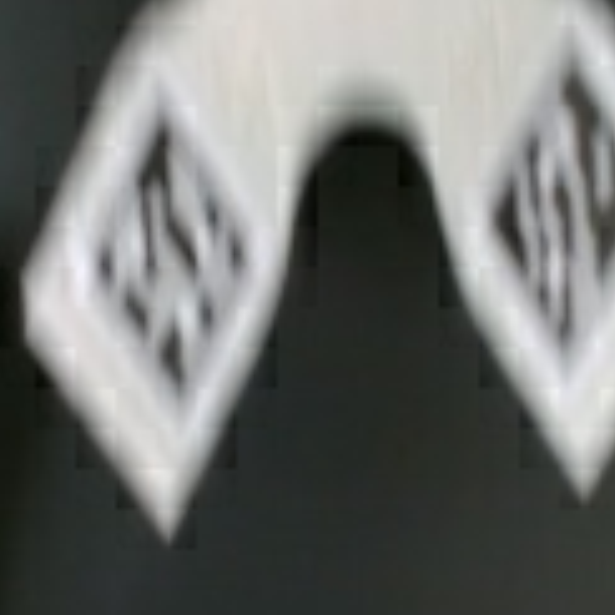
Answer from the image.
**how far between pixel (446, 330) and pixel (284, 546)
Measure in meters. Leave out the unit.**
0.046

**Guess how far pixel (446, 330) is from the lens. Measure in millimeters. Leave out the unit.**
172

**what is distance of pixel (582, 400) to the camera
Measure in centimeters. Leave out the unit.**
13.1

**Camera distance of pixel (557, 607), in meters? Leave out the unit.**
0.181

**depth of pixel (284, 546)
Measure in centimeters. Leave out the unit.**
18.1

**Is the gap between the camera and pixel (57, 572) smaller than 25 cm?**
yep

